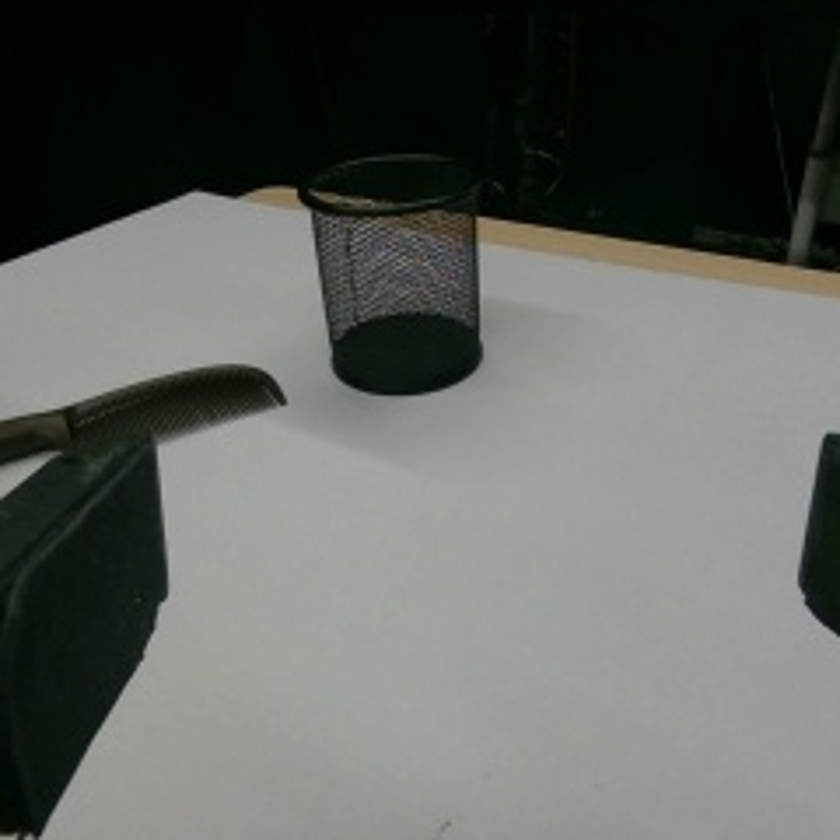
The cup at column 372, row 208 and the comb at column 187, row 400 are 5.5 in apart.
